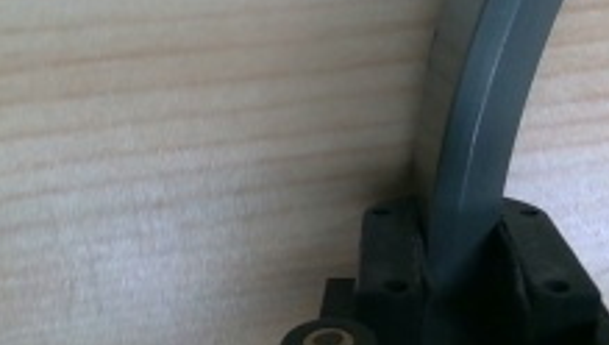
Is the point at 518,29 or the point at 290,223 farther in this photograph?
the point at 290,223

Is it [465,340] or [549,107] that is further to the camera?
[549,107]

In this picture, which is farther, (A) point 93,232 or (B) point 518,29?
(A) point 93,232

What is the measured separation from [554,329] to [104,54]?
83 millimetres

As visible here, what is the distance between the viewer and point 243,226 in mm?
114

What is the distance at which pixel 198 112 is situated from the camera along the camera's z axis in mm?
110

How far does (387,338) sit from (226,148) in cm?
5.0

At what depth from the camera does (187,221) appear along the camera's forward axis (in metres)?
0.11

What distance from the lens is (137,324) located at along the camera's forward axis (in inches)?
4.62

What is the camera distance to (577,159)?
112 millimetres

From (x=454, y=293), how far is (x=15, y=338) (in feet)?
0.27

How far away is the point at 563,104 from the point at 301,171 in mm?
51

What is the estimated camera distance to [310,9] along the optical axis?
0.11 metres

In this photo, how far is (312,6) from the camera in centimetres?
10.6

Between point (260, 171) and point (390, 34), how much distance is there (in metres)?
0.03

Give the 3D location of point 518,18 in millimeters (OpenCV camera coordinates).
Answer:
(29, -21, 79)

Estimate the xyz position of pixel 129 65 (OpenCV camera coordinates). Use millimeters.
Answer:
(-29, -18, 108)

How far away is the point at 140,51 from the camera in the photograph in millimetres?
107

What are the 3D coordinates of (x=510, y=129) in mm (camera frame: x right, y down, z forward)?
(29, -6, 83)

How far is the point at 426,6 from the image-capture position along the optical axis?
0.349ft

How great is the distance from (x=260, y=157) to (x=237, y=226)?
0.045 feet
